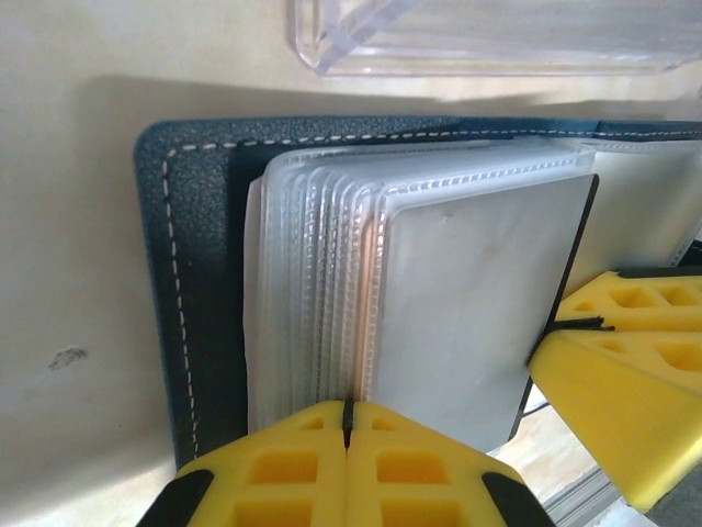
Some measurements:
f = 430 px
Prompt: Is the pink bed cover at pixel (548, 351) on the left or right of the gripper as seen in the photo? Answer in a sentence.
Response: I can't see the pink bed cover here.

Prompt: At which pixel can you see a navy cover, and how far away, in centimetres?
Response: (199, 276), 7.3 centimetres

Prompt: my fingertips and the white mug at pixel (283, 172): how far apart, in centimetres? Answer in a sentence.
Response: I don't see the white mug anywhere in the frame.

